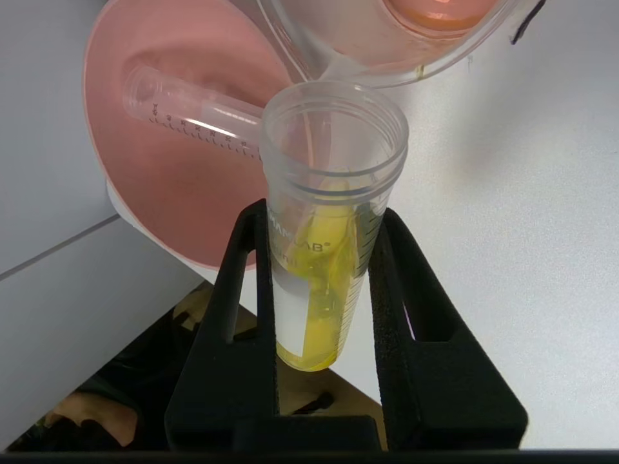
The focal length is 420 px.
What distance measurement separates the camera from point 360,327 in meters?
0.32

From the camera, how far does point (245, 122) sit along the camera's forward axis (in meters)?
0.23

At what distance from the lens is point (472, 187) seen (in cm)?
23.2

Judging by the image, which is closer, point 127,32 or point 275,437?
point 275,437

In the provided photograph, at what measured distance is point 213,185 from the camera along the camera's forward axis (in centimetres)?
28.0

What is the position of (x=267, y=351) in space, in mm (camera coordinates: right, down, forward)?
(-8, 23, 78)

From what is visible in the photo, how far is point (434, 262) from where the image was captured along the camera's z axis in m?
0.27

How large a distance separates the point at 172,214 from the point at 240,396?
212 mm

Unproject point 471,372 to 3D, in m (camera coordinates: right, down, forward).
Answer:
(0.028, 0.024, 0.074)

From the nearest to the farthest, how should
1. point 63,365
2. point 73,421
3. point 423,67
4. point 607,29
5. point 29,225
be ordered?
point 423,67 → point 607,29 → point 29,225 → point 63,365 → point 73,421

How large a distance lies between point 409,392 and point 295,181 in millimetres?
49

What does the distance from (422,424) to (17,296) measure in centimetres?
39.9

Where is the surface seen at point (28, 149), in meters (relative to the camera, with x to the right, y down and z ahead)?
(-0.201, -0.059, 0.283)

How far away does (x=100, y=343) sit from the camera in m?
0.59

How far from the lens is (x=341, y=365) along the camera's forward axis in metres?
0.35

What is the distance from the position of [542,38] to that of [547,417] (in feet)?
0.75

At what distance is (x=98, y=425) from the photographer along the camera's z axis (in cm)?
78.9

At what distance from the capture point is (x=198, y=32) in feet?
0.75

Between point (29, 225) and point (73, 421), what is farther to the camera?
point (73, 421)

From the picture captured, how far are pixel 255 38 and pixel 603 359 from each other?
10.47 inches

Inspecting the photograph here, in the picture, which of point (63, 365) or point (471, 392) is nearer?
point (471, 392)

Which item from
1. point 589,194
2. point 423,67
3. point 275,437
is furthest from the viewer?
point 589,194

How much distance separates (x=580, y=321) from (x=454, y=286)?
0.07 m
